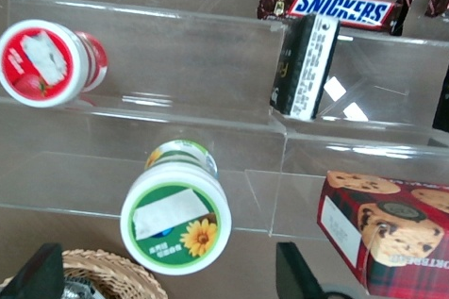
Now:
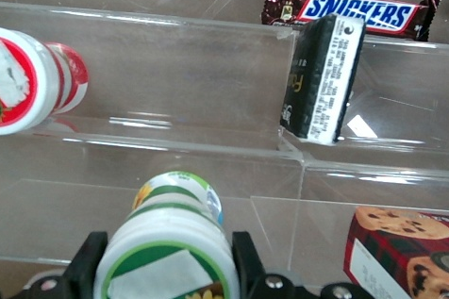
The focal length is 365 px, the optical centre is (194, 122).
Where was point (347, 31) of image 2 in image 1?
[324, 27]
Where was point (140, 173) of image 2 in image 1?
[151, 141]
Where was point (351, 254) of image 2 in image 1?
[322, 208]
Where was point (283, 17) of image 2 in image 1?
[276, 12]
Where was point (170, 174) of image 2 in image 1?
[176, 141]
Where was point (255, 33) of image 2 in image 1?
[250, 26]
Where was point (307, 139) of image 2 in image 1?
[289, 115]
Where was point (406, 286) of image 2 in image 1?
[357, 224]
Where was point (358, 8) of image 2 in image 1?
[342, 5]
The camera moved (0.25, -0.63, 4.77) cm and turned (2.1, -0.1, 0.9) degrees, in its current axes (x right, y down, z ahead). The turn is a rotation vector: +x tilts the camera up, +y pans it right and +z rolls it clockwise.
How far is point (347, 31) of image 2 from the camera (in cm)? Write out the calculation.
Same point in image 1: (324, 27)
Lens distortion: small
Without the rotation = (324, 27) rotated by (-2.1, 0.1, -0.9) degrees = (322, 39)
Shift in x = 322 − 347 = -25 px
Pixels from centre = 322 − 194 = 128 px
Depth = (focal length × move right − pixels from centre × move ahead) / shift = (365 × 0.25 − 128 × 4.77) / (-25) = (91.25 − 610.56) / (-25) = -519.31 / (-25) = 20.8 cm
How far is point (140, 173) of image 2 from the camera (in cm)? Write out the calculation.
Same point in image 1: (151, 141)
Lens distortion: small
Without the rotation = (151, 141) rotated by (-2.1, 0.1, -0.9) degrees = (152, 155)
Shift in y = 155 − 173 = -18 px
Pixels from centre = 155 − 122 = 33 px
Depth = (focal length × move down − pixels from centre × move ahead) / shift = (365 × (-0.63) − 33 × 4.77) / (-18) = (-229.95 − 157.41) / (-18) = -387.36 / (-18) = 21.5 cm
